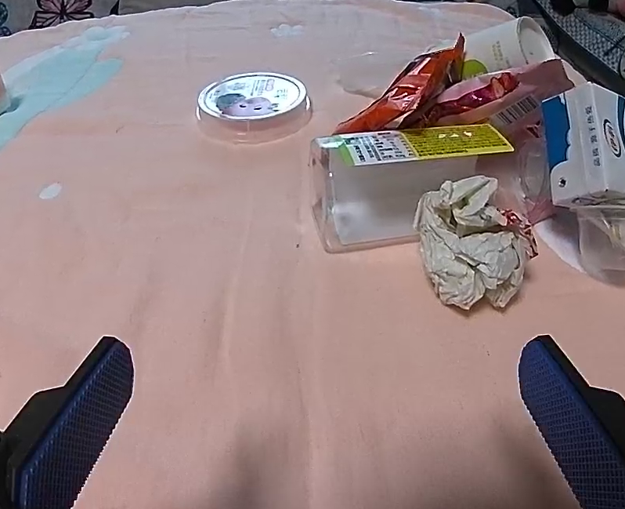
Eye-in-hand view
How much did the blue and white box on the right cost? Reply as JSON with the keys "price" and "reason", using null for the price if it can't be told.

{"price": null, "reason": "The photo doesn't show what the box cost."}

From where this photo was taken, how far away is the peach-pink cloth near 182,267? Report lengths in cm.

25.9 centimetres

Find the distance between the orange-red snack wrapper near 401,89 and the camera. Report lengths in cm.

26.2 centimetres

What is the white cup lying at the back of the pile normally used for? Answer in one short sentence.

It is normally used for holding a drink.

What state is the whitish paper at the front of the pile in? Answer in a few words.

Crumpled into a ball

